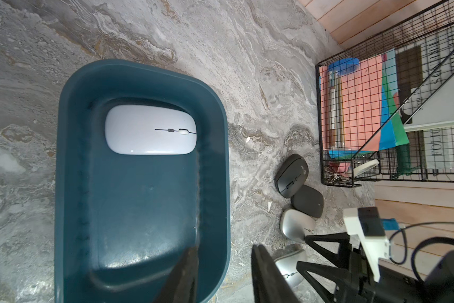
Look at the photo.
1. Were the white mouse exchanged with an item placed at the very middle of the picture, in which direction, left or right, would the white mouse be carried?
right
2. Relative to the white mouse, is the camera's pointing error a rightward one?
yes
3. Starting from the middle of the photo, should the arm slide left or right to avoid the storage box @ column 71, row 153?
right
